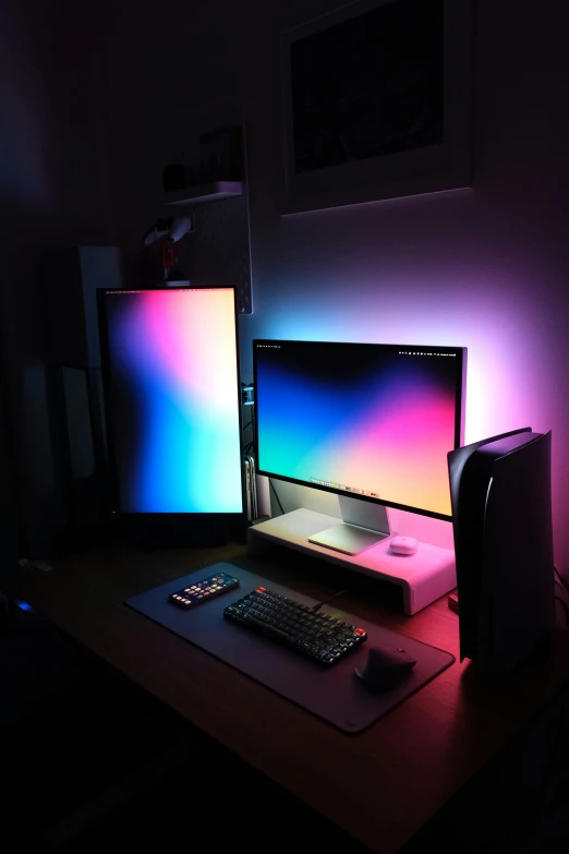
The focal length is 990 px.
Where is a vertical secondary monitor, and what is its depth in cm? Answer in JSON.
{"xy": [172, 400], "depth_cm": 254.1}
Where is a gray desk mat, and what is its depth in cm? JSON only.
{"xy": [282, 661], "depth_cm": 195.1}
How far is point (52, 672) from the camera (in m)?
2.434
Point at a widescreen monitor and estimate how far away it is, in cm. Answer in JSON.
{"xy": [362, 419], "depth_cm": 222.7}
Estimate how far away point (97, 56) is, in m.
3.116
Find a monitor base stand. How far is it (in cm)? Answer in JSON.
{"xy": [372, 561], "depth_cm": 220.6}
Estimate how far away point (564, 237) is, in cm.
200.5
